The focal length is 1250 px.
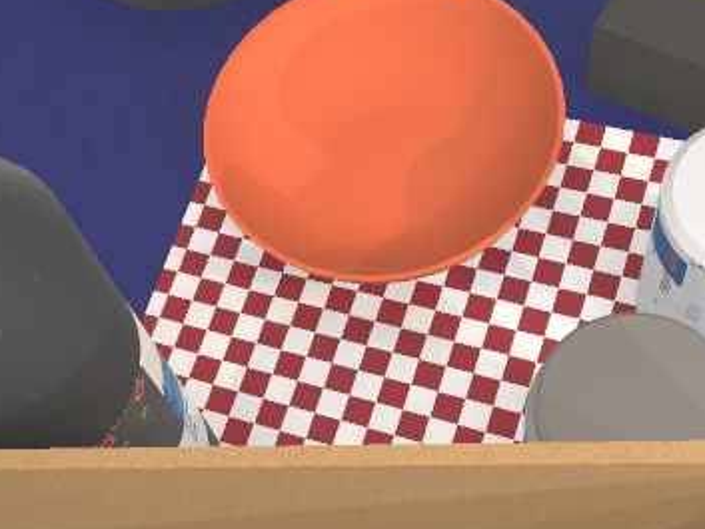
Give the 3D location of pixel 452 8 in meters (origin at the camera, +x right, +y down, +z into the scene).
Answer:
(0.049, -0.127, 0.641)

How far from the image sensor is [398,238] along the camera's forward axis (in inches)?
24.56

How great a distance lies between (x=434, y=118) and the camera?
65.3 cm

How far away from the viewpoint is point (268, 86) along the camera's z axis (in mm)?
647

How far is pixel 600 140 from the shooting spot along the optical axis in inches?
25.22

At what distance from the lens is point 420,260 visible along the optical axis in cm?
60.4

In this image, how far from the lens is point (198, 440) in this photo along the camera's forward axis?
53.0cm

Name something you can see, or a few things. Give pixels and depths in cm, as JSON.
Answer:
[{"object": "bowl", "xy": [384, 126], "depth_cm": 65.4}]

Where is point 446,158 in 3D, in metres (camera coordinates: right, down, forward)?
(0.047, -0.053, 0.642)

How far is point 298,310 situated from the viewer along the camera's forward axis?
2.028 ft

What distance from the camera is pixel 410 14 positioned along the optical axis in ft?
2.135
